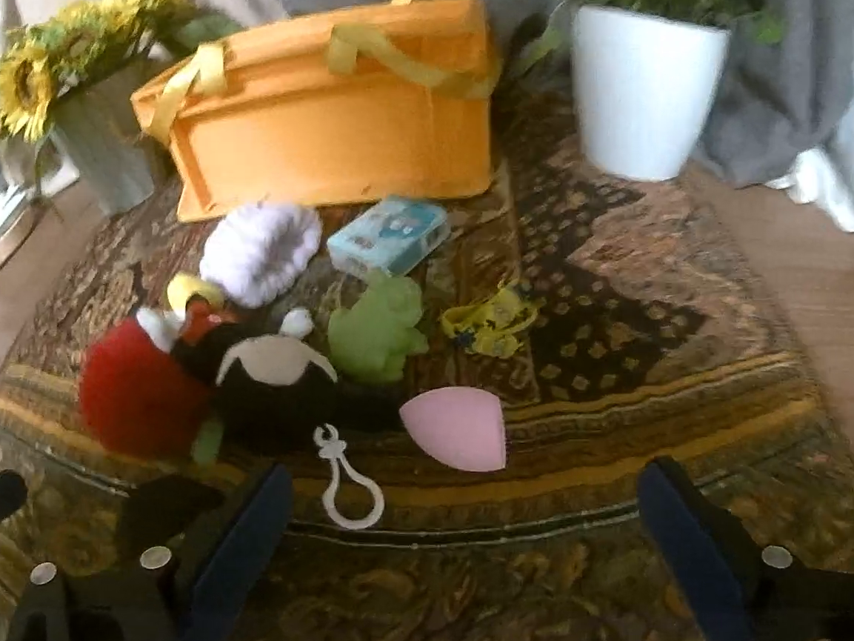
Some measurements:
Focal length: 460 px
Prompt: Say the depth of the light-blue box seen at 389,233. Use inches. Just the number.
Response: 11.5

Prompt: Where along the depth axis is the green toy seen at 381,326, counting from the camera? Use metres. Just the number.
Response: 0.237

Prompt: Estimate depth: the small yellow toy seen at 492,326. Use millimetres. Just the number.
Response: 235

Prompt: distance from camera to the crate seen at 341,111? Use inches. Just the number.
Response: 11.9

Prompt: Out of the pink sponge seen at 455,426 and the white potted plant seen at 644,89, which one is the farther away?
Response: white potted plant

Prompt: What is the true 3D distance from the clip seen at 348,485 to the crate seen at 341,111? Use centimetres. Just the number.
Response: 25.8

